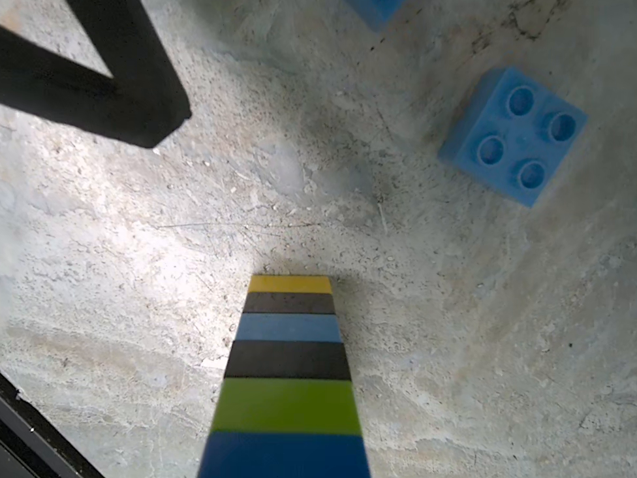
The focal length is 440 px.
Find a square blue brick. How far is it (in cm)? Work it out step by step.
Location: (512, 137)
Edge pixels: (467, 108), (561, 162)
Apparent size = sqrt((561 - 467)**2 + (162 - 108)**2) = 108 px
True size ~ 3.5 cm
Depth = focal length * true size / apparent size = 440 * 3.5 / 108 = 14.3 cm
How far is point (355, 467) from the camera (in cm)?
8.4
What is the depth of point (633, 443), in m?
0.203
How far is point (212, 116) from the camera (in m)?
0.160
